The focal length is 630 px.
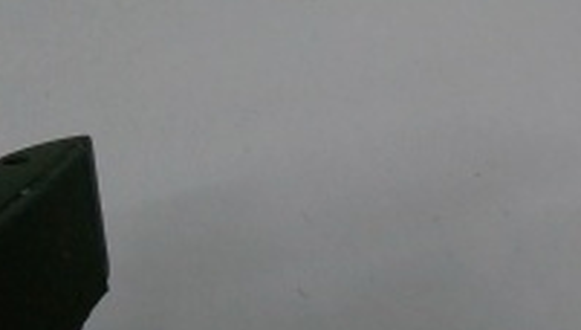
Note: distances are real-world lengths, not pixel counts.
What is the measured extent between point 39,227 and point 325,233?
0.081m

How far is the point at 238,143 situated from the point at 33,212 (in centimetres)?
8.7

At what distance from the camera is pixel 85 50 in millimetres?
176

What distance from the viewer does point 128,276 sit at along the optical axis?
0.144 metres

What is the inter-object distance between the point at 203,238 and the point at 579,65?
11.8 centimetres

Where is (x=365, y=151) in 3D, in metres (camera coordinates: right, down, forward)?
(0.020, -0.003, 0.160)

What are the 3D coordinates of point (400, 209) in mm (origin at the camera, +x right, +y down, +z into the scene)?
(27, 11, 152)

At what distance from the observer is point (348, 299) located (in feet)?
0.462

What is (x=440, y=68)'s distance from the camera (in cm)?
17.5

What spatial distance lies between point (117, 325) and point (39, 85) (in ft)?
0.227

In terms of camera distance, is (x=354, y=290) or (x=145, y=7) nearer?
(x=354, y=290)

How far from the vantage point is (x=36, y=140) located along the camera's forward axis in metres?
0.161

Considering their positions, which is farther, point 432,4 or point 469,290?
point 432,4

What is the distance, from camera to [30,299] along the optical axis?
0.253 feet

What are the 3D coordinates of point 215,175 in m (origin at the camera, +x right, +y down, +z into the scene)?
(-0.018, 0.002, 0.157)

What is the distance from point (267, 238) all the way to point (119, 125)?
0.049m

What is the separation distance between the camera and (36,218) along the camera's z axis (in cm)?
7.8

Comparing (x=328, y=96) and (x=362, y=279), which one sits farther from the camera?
(x=328, y=96)

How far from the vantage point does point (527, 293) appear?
14.1 centimetres

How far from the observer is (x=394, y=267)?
145mm

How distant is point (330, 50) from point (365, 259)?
6.3 centimetres
